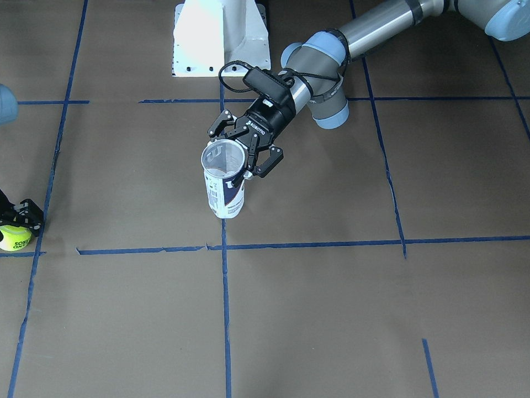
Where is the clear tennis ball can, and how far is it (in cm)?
(222, 159), 74.1 cm
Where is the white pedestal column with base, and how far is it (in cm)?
(209, 35), 100.4 cm
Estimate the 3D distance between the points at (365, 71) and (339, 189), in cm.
38.4
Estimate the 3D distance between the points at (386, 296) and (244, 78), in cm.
53.2
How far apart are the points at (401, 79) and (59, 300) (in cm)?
101.1
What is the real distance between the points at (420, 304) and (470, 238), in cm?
20.8
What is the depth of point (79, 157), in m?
0.91
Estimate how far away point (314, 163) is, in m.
0.93
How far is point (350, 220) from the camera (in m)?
0.88
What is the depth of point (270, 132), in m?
0.69
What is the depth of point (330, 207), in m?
0.89
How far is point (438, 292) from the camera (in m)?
0.81
